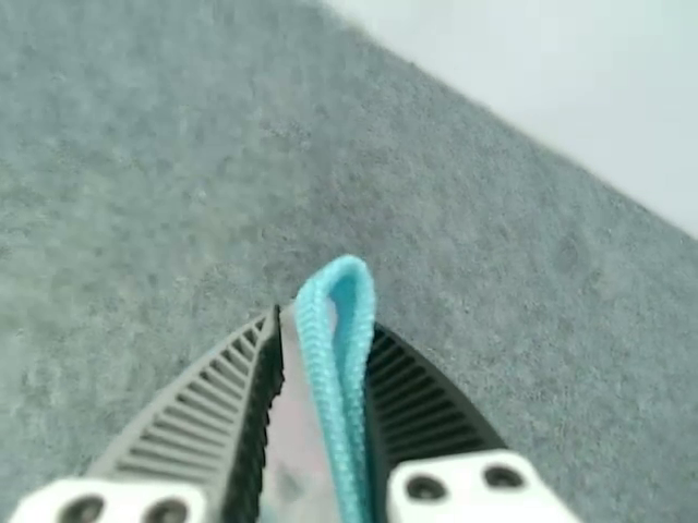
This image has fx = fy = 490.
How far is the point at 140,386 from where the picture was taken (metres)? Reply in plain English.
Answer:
The point at 140,386 appears at a camera distance of 0.231 m.
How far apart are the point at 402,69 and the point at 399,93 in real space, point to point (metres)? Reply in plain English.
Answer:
Going straight from the point at 402,69 to the point at 399,93 covers 0.014 m.
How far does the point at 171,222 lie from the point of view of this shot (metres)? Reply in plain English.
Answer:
In this image, the depth of the point at 171,222 is roughly 0.239 m.
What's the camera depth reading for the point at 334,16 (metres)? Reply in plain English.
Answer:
The point at 334,16 sits 0.271 m from the camera.
